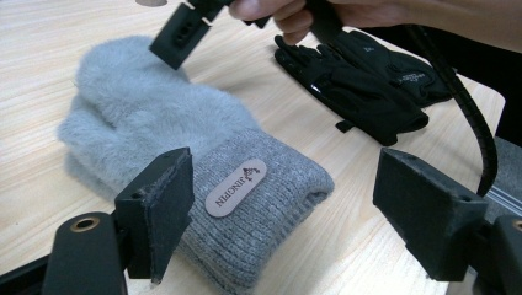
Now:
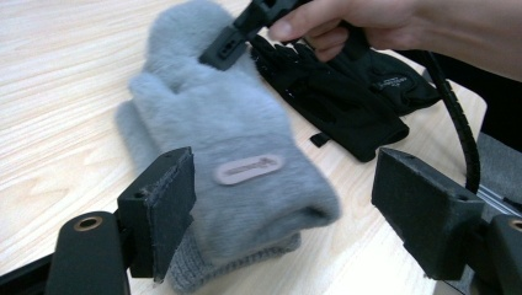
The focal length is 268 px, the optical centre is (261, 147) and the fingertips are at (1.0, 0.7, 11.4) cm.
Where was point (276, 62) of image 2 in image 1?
[301, 60]
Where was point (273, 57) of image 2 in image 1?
[299, 56]
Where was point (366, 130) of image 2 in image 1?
[387, 118]
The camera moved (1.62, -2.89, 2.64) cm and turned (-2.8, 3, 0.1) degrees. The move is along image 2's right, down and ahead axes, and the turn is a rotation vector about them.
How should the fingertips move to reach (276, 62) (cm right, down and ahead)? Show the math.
Match in image 1: (301, 60)
Lens distortion: small
Corrected for the turn = (301, 60) rotated by (2.8, -3, -0.1) degrees = (287, 46)
Disparity in y = 46 - 62 = -16 px
Pixels from centre = 46 - 147 = -101 px
Depth = (focal length * move down - pixels from centre * move ahead) / disparity = (268 * (-2.89) - (-101) * 2.64) / (-16) = (-774.52 - (-266.64)) / (-16) = -507.88 / (-16) = 31.7 cm
Right of the camera = (x - centre x) * depth / focal length = (276 - 261) * 31.7 / 268 = 1.8 cm
Down from the camera = (y - centre y) * depth / focal length = (62 - 147) * 31.7 / 268 = -10.1 cm
From the fingertips = (right, down, depth) - fingertips = (1.8, -10.1, 31.7) - (1.0, 0.7, 11.4) = (0.8, -10.8, 20.3) cm
Between the fingers? no
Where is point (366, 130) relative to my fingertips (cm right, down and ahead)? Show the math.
Match in image 1: (387, 118)
Lens distortion: small
Corrected for the turn = (387, 118) rotated by (2.8, -3, -0.1) degrees = (371, 105)
Disparity in y = 105 - 130 = -25 px
Pixels from centre = 105 - 147 = -42 px
Depth = (focal length * move down - pixels from centre * move ahead) / disparity = (268 * (-2.89) - (-42) * 2.64) / (-25) = (-774.52 - (-110.88)) / (-25) = -663.64 / (-25) = 26.5 cm
Right of the camera = (x - centre x) * depth / focal length = (366 - 261) * 26.5 / 268 = 10.4 cm
Down from the camera = (y - centre y) * depth / focal length = (130 - 147) * 26.5 / 268 = -1.7 cm
From the fingertips = (right, down, depth) - fingertips = (10.4, -1.7, 26.5) - (1.0, 0.7, 11.4) = (9.4, -2.4, 15.1) cm
Between the fingers? no
